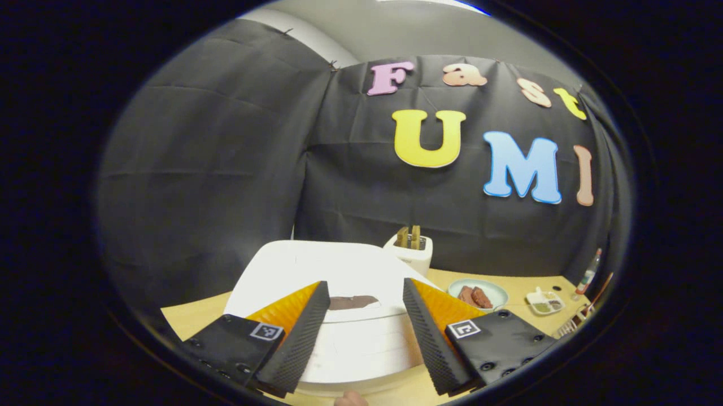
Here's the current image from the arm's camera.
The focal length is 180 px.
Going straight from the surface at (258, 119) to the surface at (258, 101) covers 4.4 inches.
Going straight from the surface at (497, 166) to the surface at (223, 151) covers 45.5 inches.
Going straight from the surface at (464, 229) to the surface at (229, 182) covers 41.0 inches.
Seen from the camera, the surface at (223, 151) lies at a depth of 22.7 inches.
